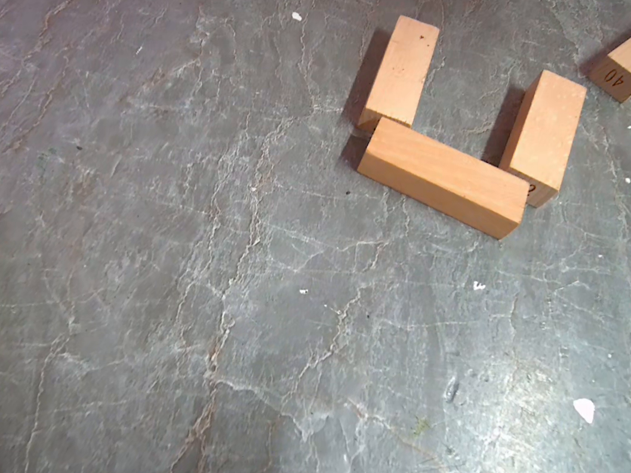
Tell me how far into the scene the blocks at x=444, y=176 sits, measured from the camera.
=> 8.2 inches, roughly.
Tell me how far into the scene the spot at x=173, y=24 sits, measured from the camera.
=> 9.4 inches, roughly.
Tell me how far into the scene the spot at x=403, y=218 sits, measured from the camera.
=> 8.2 inches, roughly.
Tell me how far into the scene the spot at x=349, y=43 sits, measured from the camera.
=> 10.3 inches, roughly.
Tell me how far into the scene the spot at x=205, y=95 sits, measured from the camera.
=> 8.6 inches, roughly.
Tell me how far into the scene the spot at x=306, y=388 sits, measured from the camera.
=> 6.3 inches, roughly.
